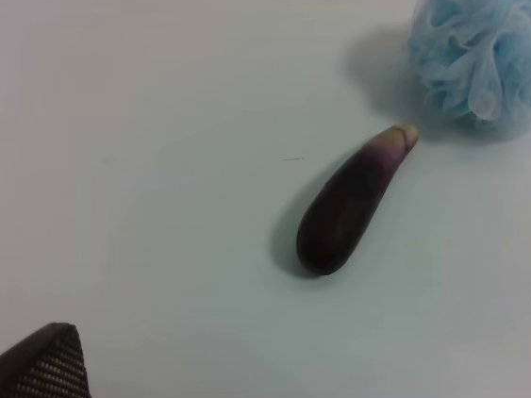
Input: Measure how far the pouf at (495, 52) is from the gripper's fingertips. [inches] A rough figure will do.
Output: It measures 14 in.
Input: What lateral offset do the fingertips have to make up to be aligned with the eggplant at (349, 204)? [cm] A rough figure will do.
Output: It comes to 3 cm right.
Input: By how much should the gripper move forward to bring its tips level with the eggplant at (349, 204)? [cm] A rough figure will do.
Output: I'd say 26 cm.
